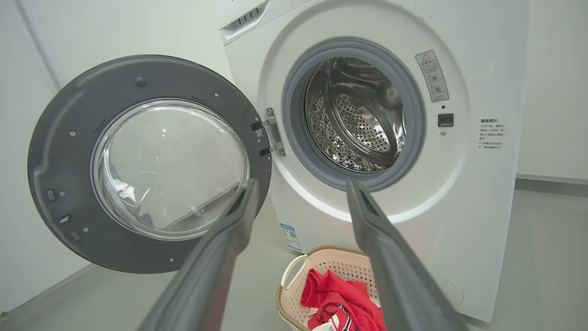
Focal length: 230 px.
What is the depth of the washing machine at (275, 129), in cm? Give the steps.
Physical size ≈ 72.6 cm
Edge pixels: (53, 99), (515, 162)
Size in pixels = sqrt((515 - 53)^2 + (162 - 99)^2) = 466 px
Depth = focal length * physical size / size in pixels = 230 * 72.6 / 466 = 35.8 cm
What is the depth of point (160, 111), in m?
0.44
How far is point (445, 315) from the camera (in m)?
0.06
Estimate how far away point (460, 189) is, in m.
0.38
